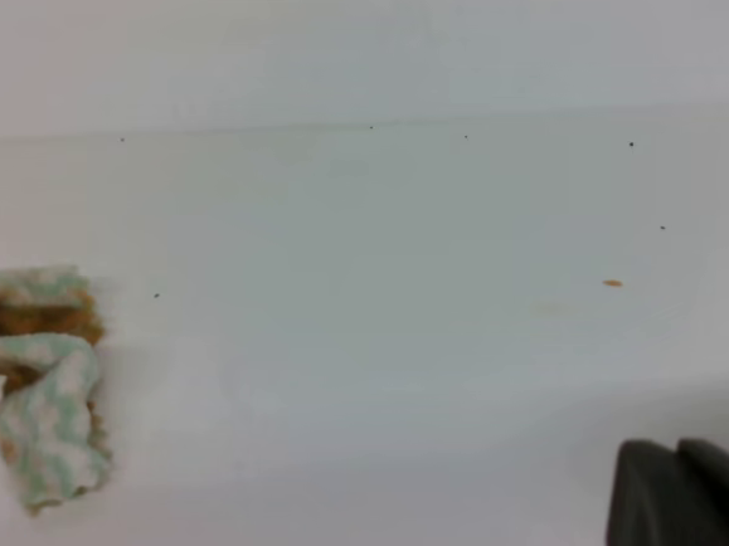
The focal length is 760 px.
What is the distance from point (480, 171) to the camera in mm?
563

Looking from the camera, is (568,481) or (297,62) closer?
(568,481)

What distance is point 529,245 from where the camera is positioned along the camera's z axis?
497 mm

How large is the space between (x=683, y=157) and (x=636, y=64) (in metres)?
0.081

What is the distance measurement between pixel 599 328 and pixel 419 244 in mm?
121

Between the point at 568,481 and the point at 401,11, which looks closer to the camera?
the point at 568,481

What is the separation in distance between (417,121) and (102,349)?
12.81 inches

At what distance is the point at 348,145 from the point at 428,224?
108mm

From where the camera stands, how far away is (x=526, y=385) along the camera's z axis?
0.396 meters

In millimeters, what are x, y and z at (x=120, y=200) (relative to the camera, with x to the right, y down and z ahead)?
(-153, -45, 482)

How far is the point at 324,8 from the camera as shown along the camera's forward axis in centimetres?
54.2

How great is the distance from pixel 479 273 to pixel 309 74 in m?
0.207

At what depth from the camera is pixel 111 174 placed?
1.656 ft

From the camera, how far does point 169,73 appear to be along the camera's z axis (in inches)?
21.63

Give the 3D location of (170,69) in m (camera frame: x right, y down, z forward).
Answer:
(-0.137, -0.144, 0.548)

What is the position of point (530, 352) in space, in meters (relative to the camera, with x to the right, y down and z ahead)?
(0.090, 0.043, 0.416)

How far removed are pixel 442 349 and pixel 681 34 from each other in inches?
13.89

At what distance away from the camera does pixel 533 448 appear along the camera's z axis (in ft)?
1.190

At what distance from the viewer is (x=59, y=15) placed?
519mm

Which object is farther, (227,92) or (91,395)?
(227,92)

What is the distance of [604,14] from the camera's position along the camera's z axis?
22.74 inches
